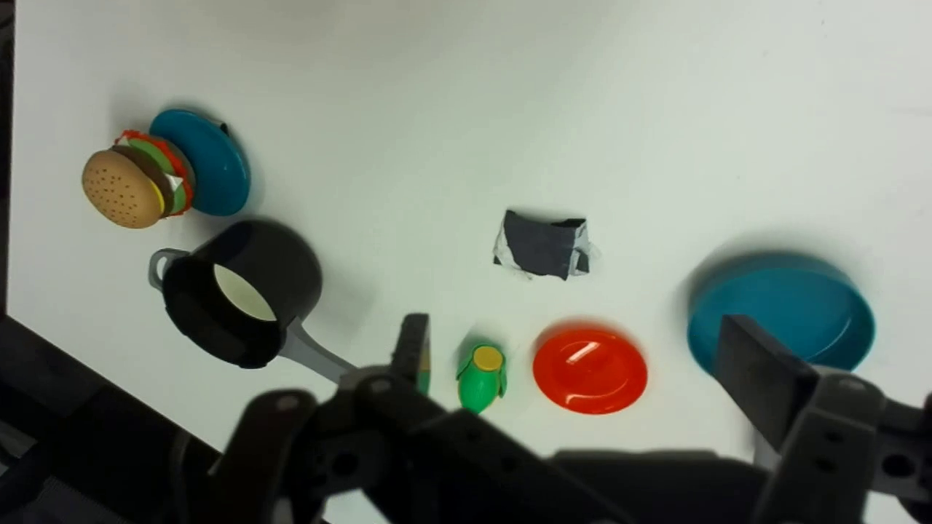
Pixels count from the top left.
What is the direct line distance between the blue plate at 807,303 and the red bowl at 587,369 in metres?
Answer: That's roughly 0.172 meters.
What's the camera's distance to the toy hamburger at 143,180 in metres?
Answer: That's 0.424 meters.
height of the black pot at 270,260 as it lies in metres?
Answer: It stands 0.074 meters high.
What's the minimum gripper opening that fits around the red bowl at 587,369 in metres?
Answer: It measures about 0.095 meters.
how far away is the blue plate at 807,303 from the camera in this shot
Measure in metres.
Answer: I'd estimate 0.372 meters.
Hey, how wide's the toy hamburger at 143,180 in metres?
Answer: Just about 0.079 meters.
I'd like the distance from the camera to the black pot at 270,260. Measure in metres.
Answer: About 0.448 meters from the camera.
